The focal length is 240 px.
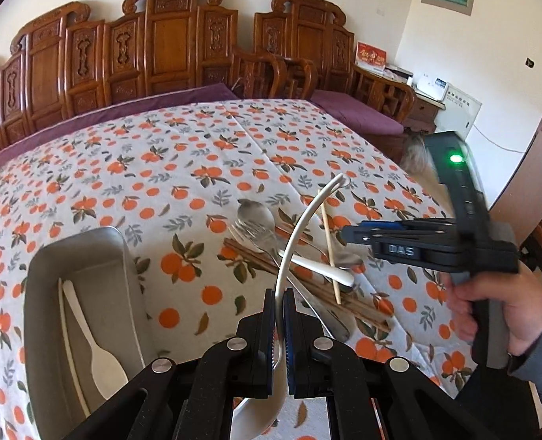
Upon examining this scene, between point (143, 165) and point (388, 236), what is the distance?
38.7 cm

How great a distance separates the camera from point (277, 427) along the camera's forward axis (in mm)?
145

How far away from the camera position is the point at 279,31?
1101 mm

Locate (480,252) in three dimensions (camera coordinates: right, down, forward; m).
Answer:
(0.149, 0.020, 0.124)

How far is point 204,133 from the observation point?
0.479 metres

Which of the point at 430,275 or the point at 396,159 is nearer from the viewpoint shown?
the point at 430,275

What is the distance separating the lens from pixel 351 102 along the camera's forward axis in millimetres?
1219

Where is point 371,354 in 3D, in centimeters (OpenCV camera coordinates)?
(10.1, 13.3, 20.1)

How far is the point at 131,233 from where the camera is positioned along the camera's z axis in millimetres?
269

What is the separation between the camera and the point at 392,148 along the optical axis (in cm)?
115.9

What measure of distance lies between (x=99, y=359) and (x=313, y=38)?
5.519 ft

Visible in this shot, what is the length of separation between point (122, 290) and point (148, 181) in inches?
7.48

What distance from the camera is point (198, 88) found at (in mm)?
1078

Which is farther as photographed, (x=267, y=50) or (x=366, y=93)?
(x=366, y=93)

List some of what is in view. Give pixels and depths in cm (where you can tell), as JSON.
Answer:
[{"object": "grey tray", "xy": [79, 252], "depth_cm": 20.1}, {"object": "white ceramic spoon", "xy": [300, 228]}]

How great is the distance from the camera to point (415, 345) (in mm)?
207

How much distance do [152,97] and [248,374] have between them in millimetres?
1250

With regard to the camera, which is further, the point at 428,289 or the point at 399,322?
the point at 428,289
